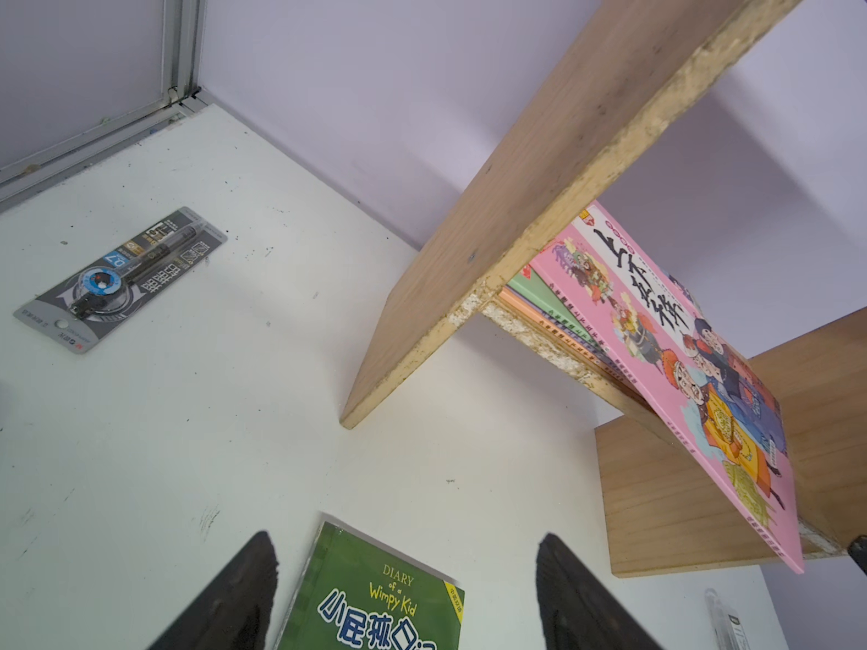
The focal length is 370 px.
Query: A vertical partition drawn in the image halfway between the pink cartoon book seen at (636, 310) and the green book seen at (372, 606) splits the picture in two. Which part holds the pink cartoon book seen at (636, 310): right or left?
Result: right
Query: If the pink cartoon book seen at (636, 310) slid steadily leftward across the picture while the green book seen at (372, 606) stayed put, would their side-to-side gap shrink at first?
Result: yes
